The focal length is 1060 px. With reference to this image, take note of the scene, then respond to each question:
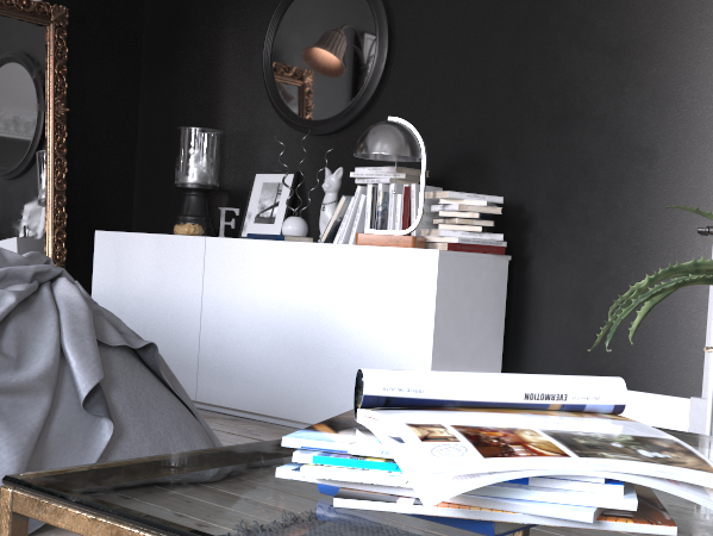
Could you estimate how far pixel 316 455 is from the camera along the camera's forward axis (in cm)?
103

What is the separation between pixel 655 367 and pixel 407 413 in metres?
3.63

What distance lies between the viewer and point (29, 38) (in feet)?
20.3

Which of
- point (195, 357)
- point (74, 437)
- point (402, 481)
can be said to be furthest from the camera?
point (195, 357)

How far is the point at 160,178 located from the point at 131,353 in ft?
10.8

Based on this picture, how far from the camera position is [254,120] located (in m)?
6.16

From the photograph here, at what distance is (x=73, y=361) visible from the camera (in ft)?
10.6

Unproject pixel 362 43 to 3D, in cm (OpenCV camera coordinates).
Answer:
(3, -118, 560)

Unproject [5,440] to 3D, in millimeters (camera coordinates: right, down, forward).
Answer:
(-970, 477, 2974)

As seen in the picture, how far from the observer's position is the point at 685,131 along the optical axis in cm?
444

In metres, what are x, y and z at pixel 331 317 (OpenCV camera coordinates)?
(-0.11, 0.23, 4.84)

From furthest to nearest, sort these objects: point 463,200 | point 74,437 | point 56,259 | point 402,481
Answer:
1. point 56,259
2. point 463,200
3. point 74,437
4. point 402,481

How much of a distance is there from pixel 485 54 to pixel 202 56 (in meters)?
2.07

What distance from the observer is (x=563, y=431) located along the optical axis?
1059 millimetres

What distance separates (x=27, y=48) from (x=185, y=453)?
533 cm

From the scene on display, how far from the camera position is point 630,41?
462cm

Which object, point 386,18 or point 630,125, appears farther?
point 386,18

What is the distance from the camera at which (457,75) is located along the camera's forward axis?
206 inches

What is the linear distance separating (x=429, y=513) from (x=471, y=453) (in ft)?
0.25

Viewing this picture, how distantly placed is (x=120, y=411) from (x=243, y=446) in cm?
197

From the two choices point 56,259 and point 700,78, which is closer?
point 700,78

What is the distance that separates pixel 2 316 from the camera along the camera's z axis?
10.4 ft

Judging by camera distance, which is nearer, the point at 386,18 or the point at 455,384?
the point at 455,384
